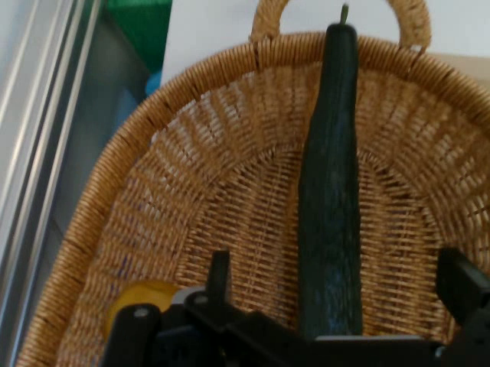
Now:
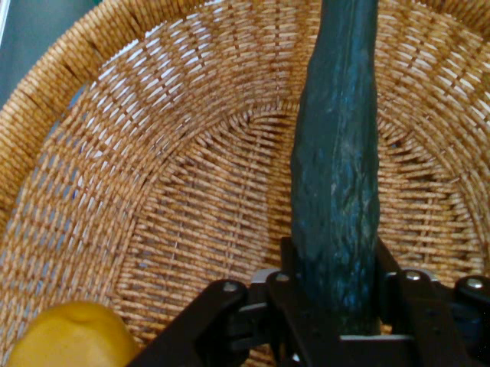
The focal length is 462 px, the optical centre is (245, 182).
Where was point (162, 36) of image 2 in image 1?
[212, 97]
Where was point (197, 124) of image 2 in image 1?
[235, 158]
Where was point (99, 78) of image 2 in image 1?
[168, 126]
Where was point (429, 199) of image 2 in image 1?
[407, 211]
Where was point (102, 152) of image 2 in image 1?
[166, 178]
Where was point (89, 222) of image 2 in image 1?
[156, 228]
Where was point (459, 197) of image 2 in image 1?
[429, 210]
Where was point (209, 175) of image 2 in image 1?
[243, 194]
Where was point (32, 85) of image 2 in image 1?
[126, 131]
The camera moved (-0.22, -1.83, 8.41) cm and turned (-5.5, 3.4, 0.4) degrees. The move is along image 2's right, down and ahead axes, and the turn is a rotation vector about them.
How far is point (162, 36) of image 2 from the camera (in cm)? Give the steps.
Same point in image 1: (212, 97)
Lens distortion: small
With the camera's turn undone = (212, 97) rotated by (5.5, -3.4, -0.4) degrees = (182, 50)
Disparity in x = 182 - 162 = 20 px
Pixels from centre = 182 - 245 = -63 px
Depth = (focal length * move right - pixels from centre * move ahead) / disparity = (462 * (-0.22) - (-63) * 8.41) / 20 = (-101.64 - (-529.83)) / 20 = 428.19 / 20 = 21.4 cm
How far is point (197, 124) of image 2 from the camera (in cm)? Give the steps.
Same point in image 1: (235, 158)
Lens distortion: small
With the camera's turn undone = (235, 158) rotated by (5.5, -3.4, -0.4) degrees = (207, 113)
Disparity in y = 113 - 124 = -11 px
Pixels from centre = 113 - 182 = -69 px
Depth = (focal length * move down - pixels from centre * move ahead) / disparity = (462 * (-1.83) - (-69) * 8.41) / (-11) = (-845.46 - (-580.29)) / (-11) = -265.17 / (-11) = 24.1 cm
